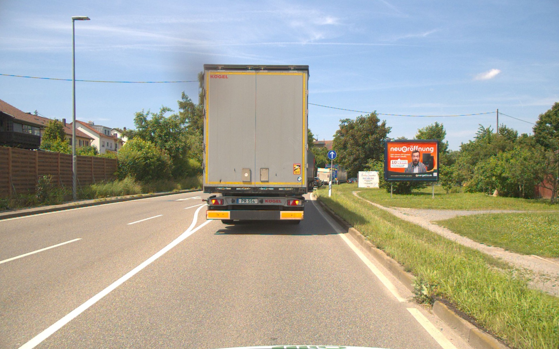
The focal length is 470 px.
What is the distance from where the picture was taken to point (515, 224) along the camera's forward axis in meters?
16.6

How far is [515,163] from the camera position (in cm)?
3132

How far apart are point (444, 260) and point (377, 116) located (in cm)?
5109

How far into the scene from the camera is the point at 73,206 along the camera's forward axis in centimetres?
1826

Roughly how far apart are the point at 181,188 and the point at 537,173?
25.5m

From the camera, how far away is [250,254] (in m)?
8.89

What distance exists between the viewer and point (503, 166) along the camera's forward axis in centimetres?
3404

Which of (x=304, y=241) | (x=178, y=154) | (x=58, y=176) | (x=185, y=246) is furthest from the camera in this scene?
(x=178, y=154)

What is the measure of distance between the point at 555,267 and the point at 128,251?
29.1ft

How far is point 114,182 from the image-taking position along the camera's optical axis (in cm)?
2596

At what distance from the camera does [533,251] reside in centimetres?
1161

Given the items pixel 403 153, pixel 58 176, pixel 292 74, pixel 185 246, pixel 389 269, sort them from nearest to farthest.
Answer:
pixel 389 269, pixel 185 246, pixel 292 74, pixel 58 176, pixel 403 153

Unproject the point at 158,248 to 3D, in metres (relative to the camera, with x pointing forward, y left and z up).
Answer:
(9.45, 2.53, -1.47)

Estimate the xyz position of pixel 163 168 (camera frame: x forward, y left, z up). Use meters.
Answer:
(34.34, 8.81, 0.20)

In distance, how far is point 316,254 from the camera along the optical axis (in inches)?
346

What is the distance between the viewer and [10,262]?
305 inches

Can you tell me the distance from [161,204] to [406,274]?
55.5 feet

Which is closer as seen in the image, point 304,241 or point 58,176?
point 304,241

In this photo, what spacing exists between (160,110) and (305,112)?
3003cm

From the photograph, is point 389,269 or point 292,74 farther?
point 292,74

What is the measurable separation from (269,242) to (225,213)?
1.59m

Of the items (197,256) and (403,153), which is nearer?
(197,256)

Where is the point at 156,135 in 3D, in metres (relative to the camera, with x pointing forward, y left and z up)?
(37.20, 10.08, 2.74)
